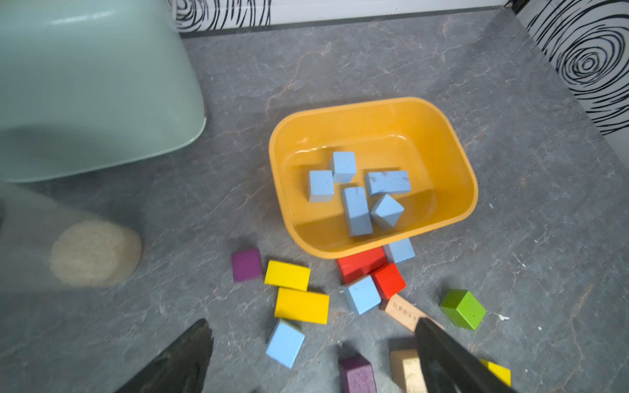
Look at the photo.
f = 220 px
Q: The blue building block at 282,348 to the yellow brick at 300,306, how far (millimetres)?
A: 42 mm
Q: The yellow brick at 300,306 length (millimetres)?
A: 58 mm
Q: Set the gripper width for the blue building block at 282,348: how wide is it (millimetres)?
A: 31 mm
